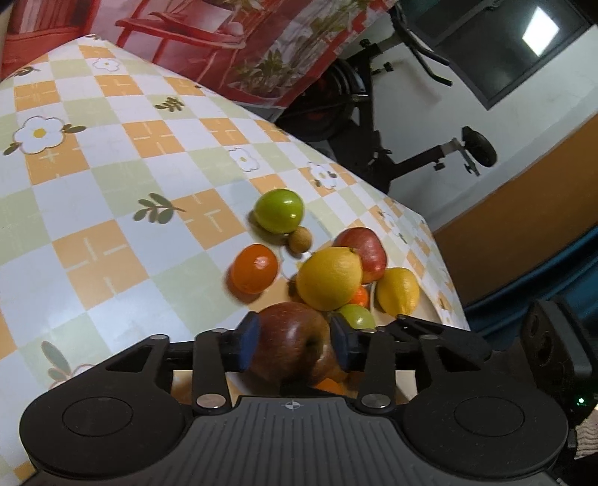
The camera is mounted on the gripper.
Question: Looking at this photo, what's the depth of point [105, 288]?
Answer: 15.4 cm

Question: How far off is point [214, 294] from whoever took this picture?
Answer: 20.9 cm

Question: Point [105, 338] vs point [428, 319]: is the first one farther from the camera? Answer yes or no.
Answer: no

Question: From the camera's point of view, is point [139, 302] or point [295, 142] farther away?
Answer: point [295, 142]

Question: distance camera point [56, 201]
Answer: 15.0 cm

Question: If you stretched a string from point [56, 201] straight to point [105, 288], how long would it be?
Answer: 8.0 cm

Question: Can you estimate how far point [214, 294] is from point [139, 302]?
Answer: 6.1 cm

